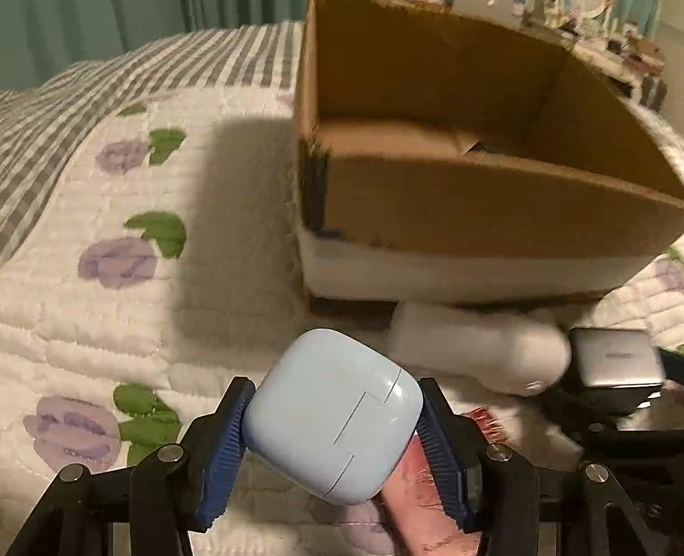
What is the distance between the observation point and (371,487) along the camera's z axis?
8.6 cm

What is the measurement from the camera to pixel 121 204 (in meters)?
0.190

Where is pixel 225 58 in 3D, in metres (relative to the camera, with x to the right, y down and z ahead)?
(-0.130, -0.254, 0.331)

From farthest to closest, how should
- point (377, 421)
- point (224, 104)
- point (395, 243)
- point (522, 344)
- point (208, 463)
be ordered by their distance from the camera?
point (224, 104)
point (522, 344)
point (395, 243)
point (377, 421)
point (208, 463)

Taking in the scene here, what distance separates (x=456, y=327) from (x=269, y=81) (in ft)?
0.924

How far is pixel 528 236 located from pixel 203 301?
0.149m

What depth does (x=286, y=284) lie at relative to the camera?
182mm

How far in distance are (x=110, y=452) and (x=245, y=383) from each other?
7.2 cm

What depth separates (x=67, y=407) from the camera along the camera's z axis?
4.34 inches

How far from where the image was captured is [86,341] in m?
0.131

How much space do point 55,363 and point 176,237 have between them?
96mm

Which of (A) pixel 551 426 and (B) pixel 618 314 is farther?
(B) pixel 618 314

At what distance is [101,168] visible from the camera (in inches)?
8.09

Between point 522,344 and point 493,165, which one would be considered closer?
point 493,165

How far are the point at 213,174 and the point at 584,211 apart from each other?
0.689ft

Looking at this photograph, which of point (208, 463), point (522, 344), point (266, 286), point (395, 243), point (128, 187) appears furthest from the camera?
point (128, 187)

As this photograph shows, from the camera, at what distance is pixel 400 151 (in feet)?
0.309

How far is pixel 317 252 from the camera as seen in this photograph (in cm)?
13.4

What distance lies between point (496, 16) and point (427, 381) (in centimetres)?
200.5

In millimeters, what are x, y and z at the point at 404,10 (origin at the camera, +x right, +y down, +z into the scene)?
(46, -192, 196)

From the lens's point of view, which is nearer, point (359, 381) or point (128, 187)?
point (359, 381)

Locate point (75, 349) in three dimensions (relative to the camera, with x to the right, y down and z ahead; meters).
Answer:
(-0.124, 0.031, 0.127)

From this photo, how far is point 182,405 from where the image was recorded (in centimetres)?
13.5
